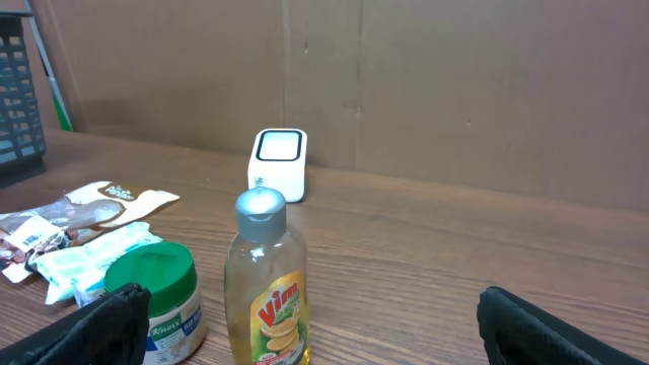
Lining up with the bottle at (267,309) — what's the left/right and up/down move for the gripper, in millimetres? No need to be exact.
36 mm to the left and 93 mm down to line up with the bottle at (267,309).
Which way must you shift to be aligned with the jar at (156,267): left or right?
Left, I think.
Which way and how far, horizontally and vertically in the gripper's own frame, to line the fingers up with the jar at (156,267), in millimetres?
To center the jar at (156,267) on the tool axis, the gripper moves 133 mm to the left and 100 mm down.
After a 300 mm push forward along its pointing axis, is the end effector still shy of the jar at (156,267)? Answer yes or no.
no
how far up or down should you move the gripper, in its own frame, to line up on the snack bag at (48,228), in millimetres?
The gripper's vertical error to the snack bag at (48,228), expressed in its own frame, is 144 mm down.
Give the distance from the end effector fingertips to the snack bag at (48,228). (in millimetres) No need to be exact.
Something like 445 mm.
